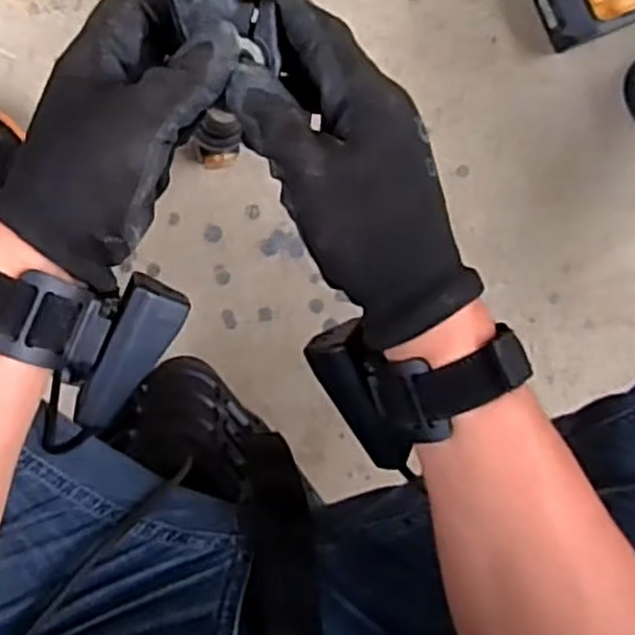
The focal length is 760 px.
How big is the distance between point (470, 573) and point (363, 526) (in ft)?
0.331

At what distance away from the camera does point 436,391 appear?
0.323 metres

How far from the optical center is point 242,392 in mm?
715

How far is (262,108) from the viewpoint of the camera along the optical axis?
0.320 metres

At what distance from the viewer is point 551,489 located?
322mm

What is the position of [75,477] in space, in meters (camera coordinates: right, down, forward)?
(-0.125, 0.079, 0.389)

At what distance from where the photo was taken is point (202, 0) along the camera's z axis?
0.320m

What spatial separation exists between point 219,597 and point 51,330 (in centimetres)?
15.9

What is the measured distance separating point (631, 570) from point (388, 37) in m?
0.527

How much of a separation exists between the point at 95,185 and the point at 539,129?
557mm

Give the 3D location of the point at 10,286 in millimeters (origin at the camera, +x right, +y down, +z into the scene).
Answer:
(-121, -13, 289)

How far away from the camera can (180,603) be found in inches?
14.55

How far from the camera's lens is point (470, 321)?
1.039 ft

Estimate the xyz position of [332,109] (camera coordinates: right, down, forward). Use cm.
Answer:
(0.5, -9.3, 32.8)

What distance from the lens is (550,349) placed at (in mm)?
762

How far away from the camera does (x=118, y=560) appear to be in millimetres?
380
